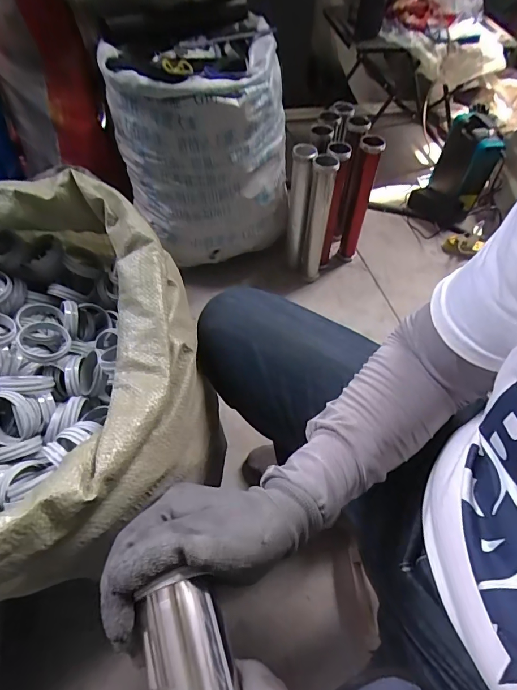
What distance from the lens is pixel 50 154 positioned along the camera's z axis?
1089 millimetres

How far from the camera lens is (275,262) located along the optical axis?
1.177 meters

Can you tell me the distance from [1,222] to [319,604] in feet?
2.578

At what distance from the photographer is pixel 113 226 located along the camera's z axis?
500 mm

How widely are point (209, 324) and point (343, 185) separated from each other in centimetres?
72.5

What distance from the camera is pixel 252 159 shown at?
0.926 metres

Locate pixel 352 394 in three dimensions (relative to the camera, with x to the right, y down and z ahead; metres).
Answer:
(0.090, 0.048, 0.376)

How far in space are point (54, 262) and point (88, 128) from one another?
78.9cm

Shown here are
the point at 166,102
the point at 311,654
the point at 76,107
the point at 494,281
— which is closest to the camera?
the point at 494,281

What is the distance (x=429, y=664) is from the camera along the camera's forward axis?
0.328m

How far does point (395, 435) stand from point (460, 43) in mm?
1369

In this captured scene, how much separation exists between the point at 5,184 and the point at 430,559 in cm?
62.0

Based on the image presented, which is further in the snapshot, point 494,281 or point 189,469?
point 189,469

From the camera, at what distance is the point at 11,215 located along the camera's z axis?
0.496m

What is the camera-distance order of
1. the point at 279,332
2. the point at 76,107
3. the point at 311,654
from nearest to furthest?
the point at 279,332, the point at 311,654, the point at 76,107

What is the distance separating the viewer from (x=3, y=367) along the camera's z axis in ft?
1.587

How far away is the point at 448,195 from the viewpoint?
4.387ft

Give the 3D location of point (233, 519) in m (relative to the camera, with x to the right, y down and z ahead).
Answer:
(-0.016, 0.116, 0.260)

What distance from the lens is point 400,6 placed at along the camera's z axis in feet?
3.913

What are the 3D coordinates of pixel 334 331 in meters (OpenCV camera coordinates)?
(0.095, -0.017, 0.491)

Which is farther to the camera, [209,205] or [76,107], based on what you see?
[76,107]

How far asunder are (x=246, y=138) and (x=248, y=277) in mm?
395
